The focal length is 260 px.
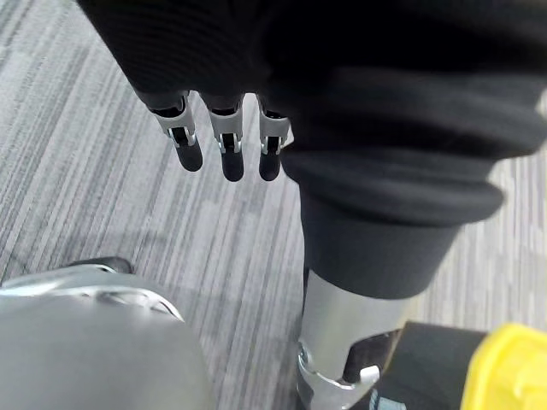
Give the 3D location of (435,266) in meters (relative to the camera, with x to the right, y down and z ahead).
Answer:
(0.067, 0.023, 0.111)

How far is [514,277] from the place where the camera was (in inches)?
35.31

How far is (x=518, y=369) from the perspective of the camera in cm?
27.6

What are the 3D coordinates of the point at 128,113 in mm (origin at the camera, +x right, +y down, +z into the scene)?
(-312, -208, 535)

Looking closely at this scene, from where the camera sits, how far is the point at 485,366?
11.77 inches

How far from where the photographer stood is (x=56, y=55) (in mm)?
503

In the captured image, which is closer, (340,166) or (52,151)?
(340,166)

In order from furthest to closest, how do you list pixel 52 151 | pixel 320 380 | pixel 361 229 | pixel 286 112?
pixel 52 151 → pixel 320 380 → pixel 361 229 → pixel 286 112

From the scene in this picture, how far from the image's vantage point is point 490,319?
2.728 ft

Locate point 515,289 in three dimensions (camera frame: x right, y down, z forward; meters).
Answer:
(0.821, 0.262, 0.891)

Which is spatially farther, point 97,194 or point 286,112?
point 97,194

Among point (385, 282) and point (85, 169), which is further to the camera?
point (85, 169)

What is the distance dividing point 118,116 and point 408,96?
0.606 meters

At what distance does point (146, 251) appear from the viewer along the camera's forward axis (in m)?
0.515

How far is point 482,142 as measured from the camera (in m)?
0.077

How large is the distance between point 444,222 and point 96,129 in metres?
0.620

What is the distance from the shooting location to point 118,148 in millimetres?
521

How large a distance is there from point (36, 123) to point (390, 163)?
0.647 meters

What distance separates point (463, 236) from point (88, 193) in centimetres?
102.7

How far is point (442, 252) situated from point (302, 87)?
8.8 cm

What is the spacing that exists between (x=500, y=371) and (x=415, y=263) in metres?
0.306

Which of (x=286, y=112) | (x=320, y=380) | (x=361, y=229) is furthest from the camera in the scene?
(x=320, y=380)

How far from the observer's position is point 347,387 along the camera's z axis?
17.9 centimetres
